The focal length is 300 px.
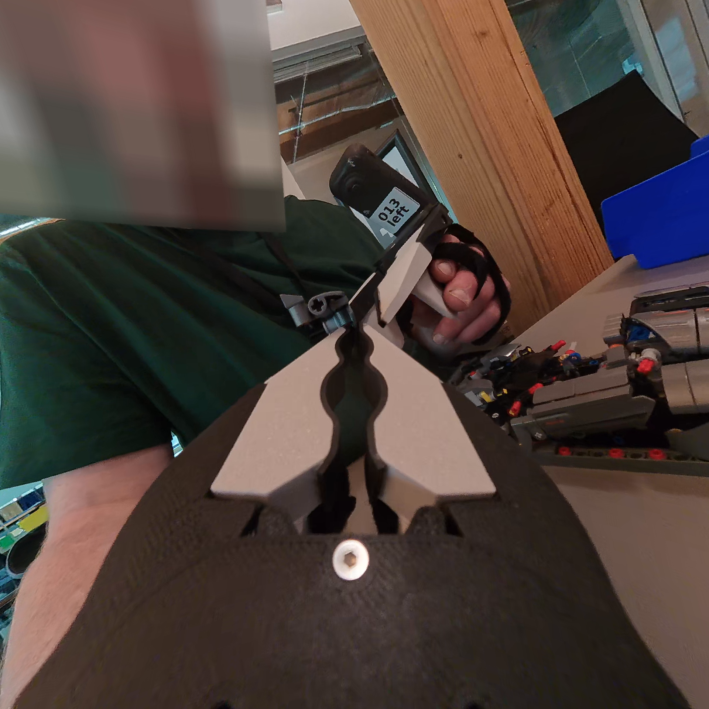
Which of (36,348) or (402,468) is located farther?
(36,348)

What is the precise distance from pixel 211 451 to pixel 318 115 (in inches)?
159.48

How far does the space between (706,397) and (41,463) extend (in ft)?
1.373

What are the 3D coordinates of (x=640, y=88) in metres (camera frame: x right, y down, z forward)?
(0.910, -0.849, 0.948)

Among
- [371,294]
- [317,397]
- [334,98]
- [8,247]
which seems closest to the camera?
[317,397]

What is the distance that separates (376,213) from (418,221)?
0.191ft

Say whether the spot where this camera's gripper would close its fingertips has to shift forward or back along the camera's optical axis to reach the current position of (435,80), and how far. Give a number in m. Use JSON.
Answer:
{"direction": "forward", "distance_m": 0.434}

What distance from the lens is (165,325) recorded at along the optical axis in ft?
0.959

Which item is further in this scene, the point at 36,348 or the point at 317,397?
the point at 36,348

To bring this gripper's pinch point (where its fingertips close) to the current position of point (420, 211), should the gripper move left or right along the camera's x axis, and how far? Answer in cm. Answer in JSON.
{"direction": "right", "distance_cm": 6.0}

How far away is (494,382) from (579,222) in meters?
0.583

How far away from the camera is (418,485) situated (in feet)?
0.214

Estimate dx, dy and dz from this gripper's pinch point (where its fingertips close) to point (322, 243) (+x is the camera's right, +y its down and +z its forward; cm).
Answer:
(-4.3, -13.2, 24.2)

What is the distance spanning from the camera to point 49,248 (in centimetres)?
27.7

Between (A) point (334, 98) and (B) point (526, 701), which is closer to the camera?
(B) point (526, 701)

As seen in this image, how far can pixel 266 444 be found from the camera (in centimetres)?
7.4

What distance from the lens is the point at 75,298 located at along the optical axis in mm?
270

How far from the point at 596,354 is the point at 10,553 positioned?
0.696 meters

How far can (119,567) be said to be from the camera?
52 mm

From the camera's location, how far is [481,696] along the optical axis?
0.122 ft

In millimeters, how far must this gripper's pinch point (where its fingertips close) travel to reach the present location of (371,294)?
96

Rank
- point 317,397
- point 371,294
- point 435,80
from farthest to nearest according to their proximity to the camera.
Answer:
1. point 435,80
2. point 371,294
3. point 317,397

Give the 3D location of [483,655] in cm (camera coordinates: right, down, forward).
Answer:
(1.7, 4.1, 4.0)

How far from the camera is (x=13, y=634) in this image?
0.553 feet

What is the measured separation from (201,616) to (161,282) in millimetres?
329

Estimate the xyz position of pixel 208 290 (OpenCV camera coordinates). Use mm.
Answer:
(-150, -65, 304)

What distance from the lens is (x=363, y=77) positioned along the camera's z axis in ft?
9.314
